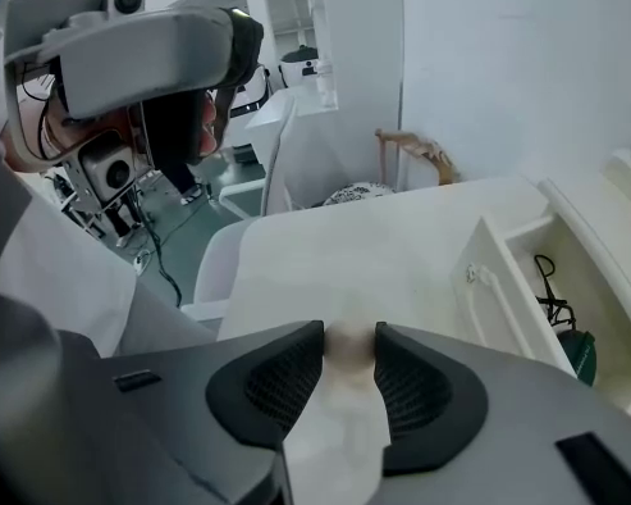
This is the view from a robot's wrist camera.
**I'd like the distance from the camera to point x=407, y=248. Give it in cm.**
About 18.2cm from the camera.

**I'd like the distance from the camera to the open drawer near x=501, y=281. Give it in cm.**
About 7.8cm from the camera.

**I'd like the distance from the camera to point x=250, y=273. Give it in cm.**
About 20.8cm from the camera.

**I'd like the distance from the camera to point x=337, y=194. Give it in cm.**
About 76.1cm from the camera.

**I'd like the distance from the camera to point x=504, y=144. Give it in cm.**
About 20.8cm from the camera.

**I'd like the distance from the camera to point x=369, y=271. Give it in cm.**
About 17.8cm from the camera.

**What distance is point x=348, y=144 from the camera at (cm)?**
Close to 68.4cm.

**Check whether the distance from the camera to point x=360, y=95 is below 30cm. Yes or no?**
no

